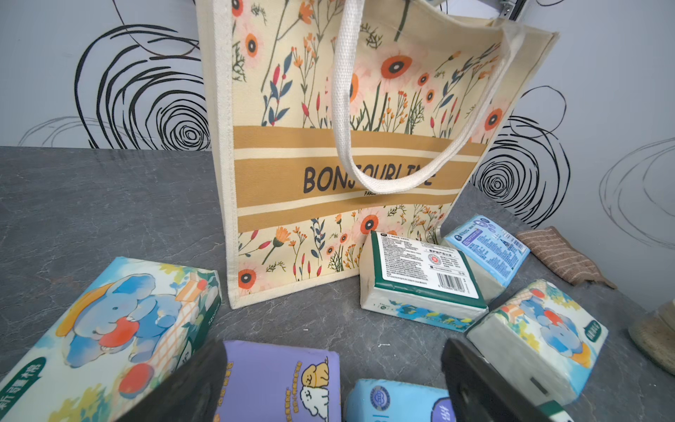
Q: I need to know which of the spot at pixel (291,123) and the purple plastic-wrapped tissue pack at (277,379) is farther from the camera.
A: Farther: the spot at pixel (291,123)
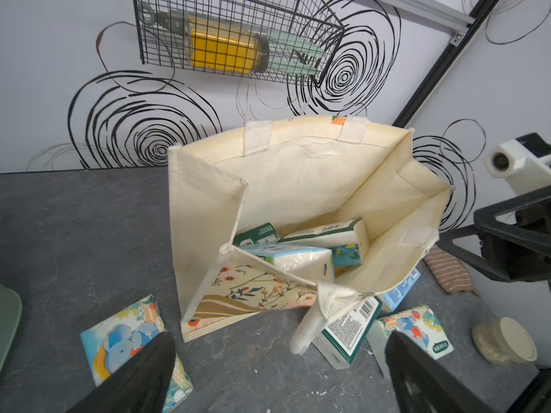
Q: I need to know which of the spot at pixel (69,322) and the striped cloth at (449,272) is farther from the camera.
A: Farther: the striped cloth at (449,272)
